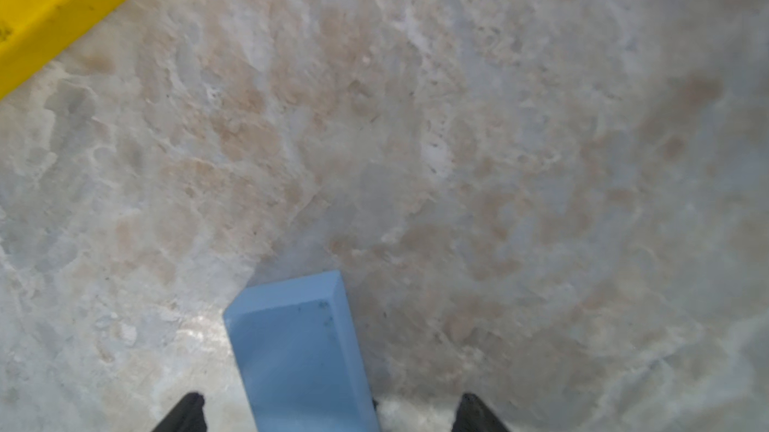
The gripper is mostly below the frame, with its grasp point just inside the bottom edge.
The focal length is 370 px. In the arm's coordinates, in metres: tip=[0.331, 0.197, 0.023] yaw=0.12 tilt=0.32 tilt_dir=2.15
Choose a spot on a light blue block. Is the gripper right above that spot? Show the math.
Light blue block: pixel (289, 324)
Where the gripper would land: (335, 414)
Offset right in the picture ≈ -0.011 m
Offset up in the picture ≈ 0.025 m
Picture right, in the arm's axes = (cos(yaw), sin(yaw)) = (cos(0.12), sin(0.12)) = (0.993, 0.120)
Picture up, in the arm's axes = (-sin(yaw), cos(yaw)) = (-0.120, 0.993)
Move = offset right × picture right + offset up × picture up = -0.011 × (0.993, 0.120) + 0.025 × (-0.120, 0.993) = (-0.014, 0.024) m
Goal = tip + move = (0.331, 0.197) + (-0.014, 0.024) = (0.317, 0.221) m
Length of the move = √((-0.014)² + 0.024²) = 0.028 m
Lined up (within 0.02 m)? 0.028 ≥ 0.02, so no
